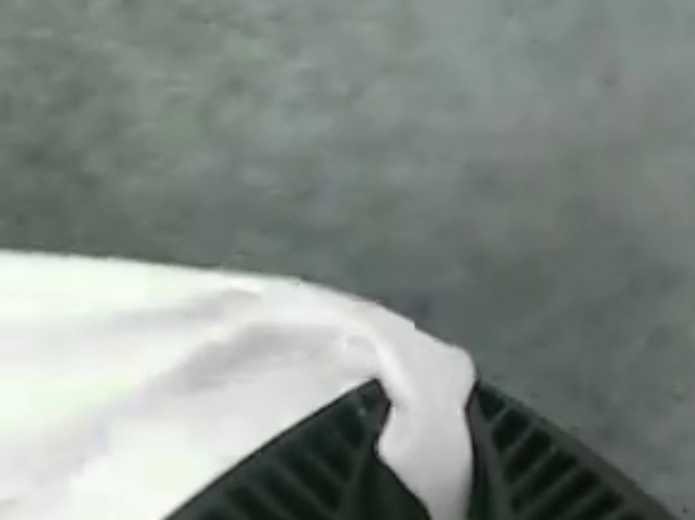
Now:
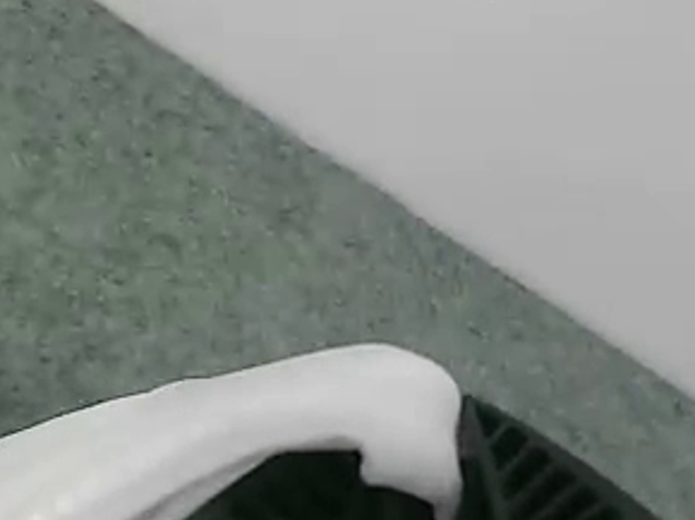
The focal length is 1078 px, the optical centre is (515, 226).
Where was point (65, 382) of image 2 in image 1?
[206, 127]
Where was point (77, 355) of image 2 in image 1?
[220, 92]
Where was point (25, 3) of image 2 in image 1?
out of view
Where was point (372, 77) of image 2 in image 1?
out of view
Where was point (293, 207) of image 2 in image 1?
out of view
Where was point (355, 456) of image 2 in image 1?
moved
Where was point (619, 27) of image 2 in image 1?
out of view
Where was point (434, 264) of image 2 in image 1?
out of view
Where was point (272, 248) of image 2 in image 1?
out of view
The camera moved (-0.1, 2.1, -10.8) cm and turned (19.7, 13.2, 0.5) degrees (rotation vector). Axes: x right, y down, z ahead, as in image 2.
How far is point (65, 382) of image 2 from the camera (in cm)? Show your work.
Same point in image 1: (206, 127)
Lens distortion: small
With the camera's turn undone = (206, 127) rotated by (-19.7, -13.2, -0.5) degrees = (-104, 519)
Disparity in x = -104 - 65 = -169 px
Pixels from centre = -104 - 515 = -619 px
Depth = (focal length * move right - pixels from centre * move ahead) / disparity = (1078 * (-0.1) - (-619) * (-10.8)) / (-169) = (-107.8 - 6685.2) / (-169) = -6793 / (-169) = 40.2 cm
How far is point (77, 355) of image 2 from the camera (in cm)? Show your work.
Same point in image 1: (220, 92)
Lens distortion: small
With the camera's turn undone = (220, 92) rotated by (-19.7, -13.2, -0.5) degrees = (-81, 478)
Disparity in x = -81 - 77 = -158 px
Pixels from centre = -81 - 515 = -596 px
Depth = (focal length * move right - pixels from centre * move ahead) / disparity = (1078 * (-0.1) - (-596) * (-10.8)) / (-158) = (-107.8 - 6436.8) / (-158) = -6544.6 / (-158) = 41.4 cm
